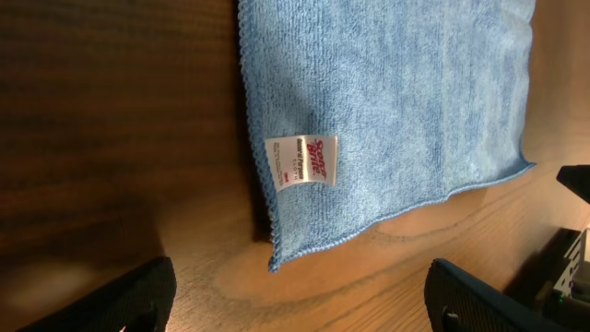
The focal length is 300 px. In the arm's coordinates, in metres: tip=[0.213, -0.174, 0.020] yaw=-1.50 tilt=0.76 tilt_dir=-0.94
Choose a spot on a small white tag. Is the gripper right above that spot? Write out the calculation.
Small white tag: pixel (301, 155)
Going straight down, the gripper lands at: (244, 244)
Error right in the picture ≈ 0.024 m
Error up in the picture ≈ 0.035 m
Picture right, in the arm's axes = (cos(yaw), sin(yaw)) = (cos(-1.50), sin(-1.50)) = (0.071, -0.997)
Picture up, in the arm's axes = (-sin(yaw), cos(yaw)) = (0.997, 0.071)
Move = error right × picture right + error up × picture up = 0.024 × (0.071, -0.997) + 0.035 × (0.997, 0.071) = (0.037, -0.021) m
Target = tip + move = (0.213, -0.174) + (0.037, -0.021) = (0.250, -0.195) m
Distance to move = √(0.037² + (-0.021)²) = 0.043 m
Lined up (within 0.02 m)? 0.043 ≥ 0.02, so no
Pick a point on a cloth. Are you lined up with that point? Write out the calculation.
Cloth: pixel (394, 75)
Going straight down, the gripper lands at: (244, 244)
Error right in the picture ≈ 0.088 m
Error up in the picture ≈ 0.077 m
Picture right, in the arm's axes = (cos(yaw), sin(yaw)) = (cos(-1.50), sin(-1.50)) = (0.071, -0.997)
Picture up, in the arm's axes = (-sin(yaw), cos(yaw)) = (0.997, 0.071)
Move = error right × picture right + error up × picture up = 0.088 × (0.071, -0.997) + 0.077 × (0.997, 0.071) = (0.083, -0.082) m
Target = tip + move = (0.213, -0.174) + (0.083, -0.082) = (0.296, -0.256) m
Distance to move = √(0.083² + (-0.082)²) = 0.117 m
Lined up (within 0.02 m)? 0.117 ≥ 0.02, so no
